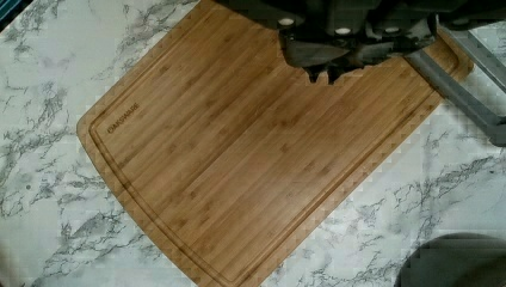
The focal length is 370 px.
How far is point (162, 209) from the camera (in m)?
0.434
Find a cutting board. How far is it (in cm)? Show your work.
Position in the image: (239, 166)
Edges: (165, 37), (334, 207)
Size in the image = √((334 - 165)² + (207 - 37)²) = 240 px
Actual size ≈ 29.8 cm
Distance from the camera = focal length · actual size / size in the image = 370 · 29.8 / 240 = 45.9 cm
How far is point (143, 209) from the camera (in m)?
0.438
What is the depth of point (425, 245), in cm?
41.0
